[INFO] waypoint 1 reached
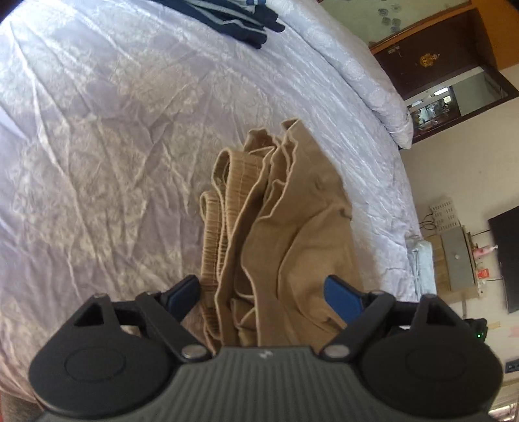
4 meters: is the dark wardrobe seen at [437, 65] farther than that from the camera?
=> No
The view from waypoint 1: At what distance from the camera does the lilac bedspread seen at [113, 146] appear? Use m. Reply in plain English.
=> Looks like 0.144 meters.
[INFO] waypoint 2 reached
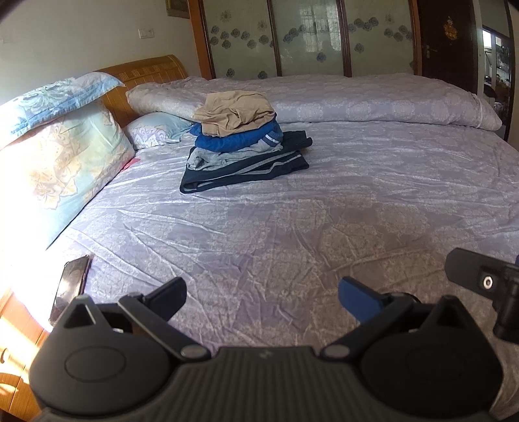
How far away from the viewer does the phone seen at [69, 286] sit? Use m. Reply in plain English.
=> Somewhere near 0.339 meters.
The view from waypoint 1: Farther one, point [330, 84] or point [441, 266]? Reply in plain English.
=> Point [441, 266].
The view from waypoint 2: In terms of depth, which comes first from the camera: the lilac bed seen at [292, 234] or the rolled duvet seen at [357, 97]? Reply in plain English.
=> The lilac bed, by the look of it.
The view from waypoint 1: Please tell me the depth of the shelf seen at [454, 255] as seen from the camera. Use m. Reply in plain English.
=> Approximately 1.084 meters.
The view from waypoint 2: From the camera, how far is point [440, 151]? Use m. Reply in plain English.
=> 0.595 meters from the camera.
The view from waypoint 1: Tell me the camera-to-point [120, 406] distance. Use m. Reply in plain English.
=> It's 0.035 meters away.
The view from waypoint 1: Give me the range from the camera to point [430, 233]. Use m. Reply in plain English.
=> Maybe 1.526 meters.
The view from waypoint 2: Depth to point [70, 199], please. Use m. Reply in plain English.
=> Point [70, 199] sits about 0.553 meters away.
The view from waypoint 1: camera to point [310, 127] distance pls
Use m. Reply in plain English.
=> Around 0.398 meters.
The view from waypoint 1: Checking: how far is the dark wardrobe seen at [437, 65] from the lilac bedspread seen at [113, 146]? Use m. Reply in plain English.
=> I get 3.015 meters.
